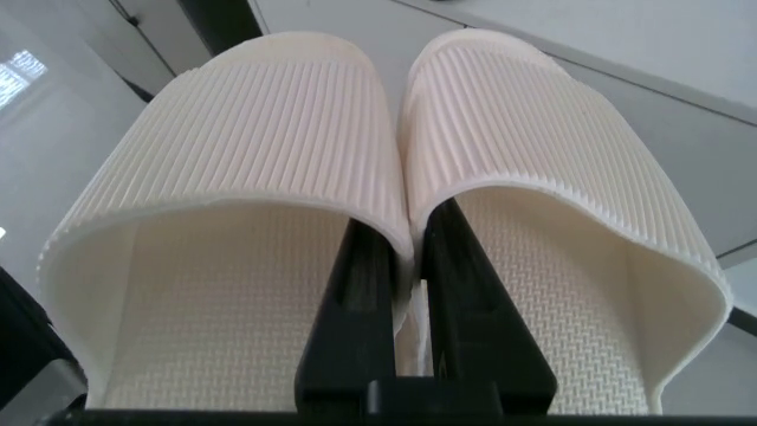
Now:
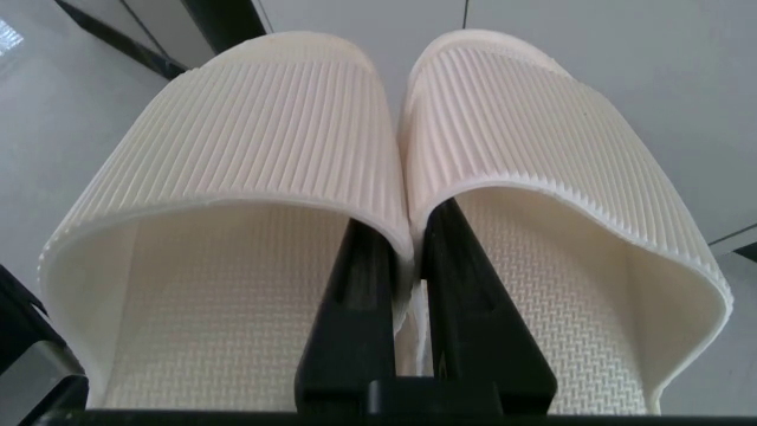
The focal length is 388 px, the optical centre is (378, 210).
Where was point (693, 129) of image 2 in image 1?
hidden
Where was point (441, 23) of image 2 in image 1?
hidden
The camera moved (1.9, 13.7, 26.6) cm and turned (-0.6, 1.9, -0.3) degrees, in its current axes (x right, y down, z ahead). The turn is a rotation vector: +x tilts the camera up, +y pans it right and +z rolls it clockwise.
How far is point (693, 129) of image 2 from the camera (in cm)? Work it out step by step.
Match in image 1: hidden, so can't triangulate
Depth by eye ≈ 30.3 cm
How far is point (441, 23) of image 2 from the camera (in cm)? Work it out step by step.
Match in image 1: hidden, so can't triangulate
Depth by eye ≈ 35.2 cm
